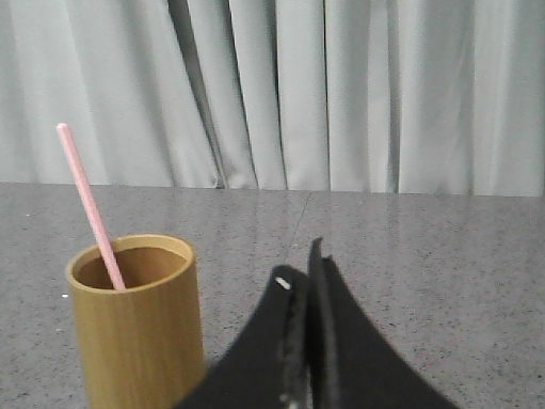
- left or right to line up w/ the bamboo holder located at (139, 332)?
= left
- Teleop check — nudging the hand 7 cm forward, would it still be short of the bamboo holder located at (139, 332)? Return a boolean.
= true
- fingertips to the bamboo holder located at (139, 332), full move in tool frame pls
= 9.9 cm left, 14.0 cm down, 16.5 cm forward
